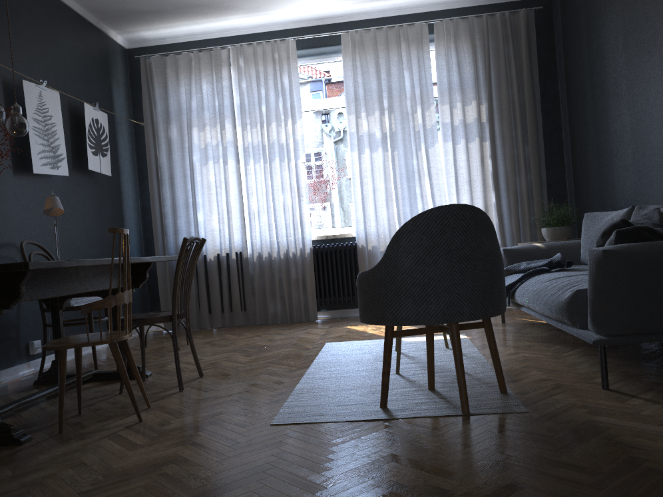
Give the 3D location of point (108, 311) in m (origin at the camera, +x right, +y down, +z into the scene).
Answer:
(-1.08, 0.30, 2.85)

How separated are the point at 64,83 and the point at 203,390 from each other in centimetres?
319

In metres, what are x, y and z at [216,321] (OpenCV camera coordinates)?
(-1.15, 0.73, 5.89)

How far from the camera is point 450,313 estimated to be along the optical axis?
2268mm

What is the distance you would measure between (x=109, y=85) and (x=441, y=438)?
197 inches

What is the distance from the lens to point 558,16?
5.57 metres

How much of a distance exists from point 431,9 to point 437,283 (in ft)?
14.4

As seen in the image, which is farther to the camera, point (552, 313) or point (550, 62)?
point (550, 62)

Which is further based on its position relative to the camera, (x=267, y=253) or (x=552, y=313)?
(x=267, y=253)

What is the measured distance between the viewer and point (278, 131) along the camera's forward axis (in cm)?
578

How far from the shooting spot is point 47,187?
4.52 meters

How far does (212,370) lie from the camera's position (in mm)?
3605

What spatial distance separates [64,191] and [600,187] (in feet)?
14.3

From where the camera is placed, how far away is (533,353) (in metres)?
3.33

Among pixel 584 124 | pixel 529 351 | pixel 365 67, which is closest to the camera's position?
pixel 529 351

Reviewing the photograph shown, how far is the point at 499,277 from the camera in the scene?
2390mm

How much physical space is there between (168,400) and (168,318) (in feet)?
1.49

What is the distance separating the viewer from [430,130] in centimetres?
562

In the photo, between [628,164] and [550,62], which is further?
[550,62]

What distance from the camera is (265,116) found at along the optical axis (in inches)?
228

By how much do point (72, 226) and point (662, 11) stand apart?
14.7 feet

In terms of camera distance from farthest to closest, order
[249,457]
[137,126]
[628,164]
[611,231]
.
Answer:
[137,126] → [628,164] → [611,231] → [249,457]

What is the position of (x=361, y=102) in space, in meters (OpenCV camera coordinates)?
(0.29, -1.42, 5.74)
